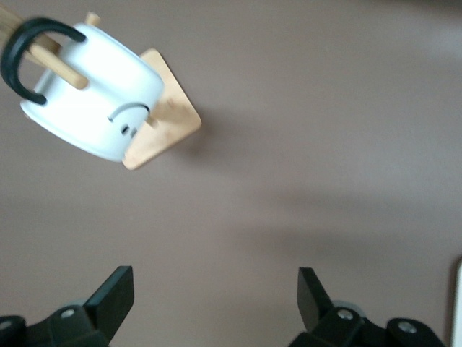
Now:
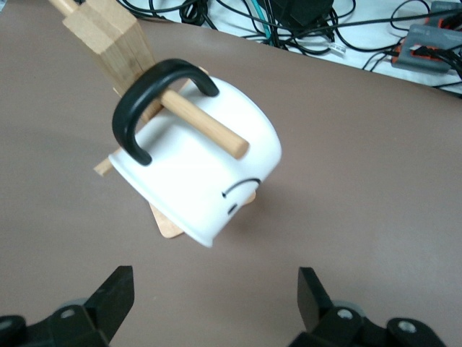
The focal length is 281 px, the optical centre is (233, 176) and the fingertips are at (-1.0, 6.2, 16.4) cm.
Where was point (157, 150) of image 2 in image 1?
[49, 91]
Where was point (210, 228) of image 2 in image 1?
[112, 146]
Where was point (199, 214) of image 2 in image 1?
[98, 137]
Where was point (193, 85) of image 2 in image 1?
[67, 34]
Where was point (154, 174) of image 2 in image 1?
[53, 112]
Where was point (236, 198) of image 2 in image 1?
[125, 120]
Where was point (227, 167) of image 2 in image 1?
[104, 97]
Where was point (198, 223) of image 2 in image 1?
[101, 145]
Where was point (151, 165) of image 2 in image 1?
[49, 105]
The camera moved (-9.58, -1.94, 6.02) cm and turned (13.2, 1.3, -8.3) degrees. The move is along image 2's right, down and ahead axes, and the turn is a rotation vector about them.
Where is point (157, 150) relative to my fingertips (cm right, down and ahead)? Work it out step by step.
Match in image 1: (49, 91)
Lens distortion: small
Corrected for the turn = (49, 91) rotated by (-13.2, -1.3, 8.3) degrees = (59, 132)
Parallax in x = 59 − 157 = -98 px
Pixels from centre = 59 − 233 = -174 px
Depth = (focal length × move right − pixels from centre × move ahead) ÷ parallax = (281 × (-9.58) − (-174) × 6.02) ÷ (-98) = (-2691.98 − (-1047.48)) ÷ (-98) = -1644.5 ÷ (-98) = 16.8 cm
Right of the camera = (x − centre x) × depth ÷ focal length = (157 − 233) × 16.8 ÷ 281 = -4.5 cm
Down from the camera = (y − centre y) × depth ÷ focal length = (150 − 176) × 16.8 ÷ 281 = -1.6 cm
From the fingertips = (right, down, depth) − fingertips = (-4.5, -1.6, 16.8) − (-1.0, 6.2, 16.4) = (-3.5, -7.8, 0.4) cm
Would the fingertips close on that exact spot? no
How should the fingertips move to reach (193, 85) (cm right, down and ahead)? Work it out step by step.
Match in image 1: (67, 34)
Lens distortion: small
Corrected for the turn = (67, 34) rotated by (-13.2, -1.3, 8.3) degrees = (90, 86)
Parallax in x = 90 − 193 = -103 px
Pixels from centre = 90 − 233 = -143 px
Depth = (focal length × move right − pixels from centre × move ahead) ÷ parallax = (281 × (-9.58) − (-143) × 6.02) ÷ (-103) = (-2691.98 − (-860.86)) ÷ (-103) = -1831.12 ÷ (-103) = 17.8 cm
Right of the camera = (x − centre x) × depth ÷ focal length = (193 − 233) × 17.8 ÷ 281 = -2.5 cm
Down from the camera = (y − centre y) × depth ÷ focal length = (85 − 176) × 17.8 ÷ 281 = -5.8 cm
From the fingertips = (right, down, depth) − fingertips = (-2.5, -5.8, 17.8) − (-1.0, 6.2, 16.4) = (-1.5, -12.0, 1.4) cm
Would the fingertips close on that exact spot? no
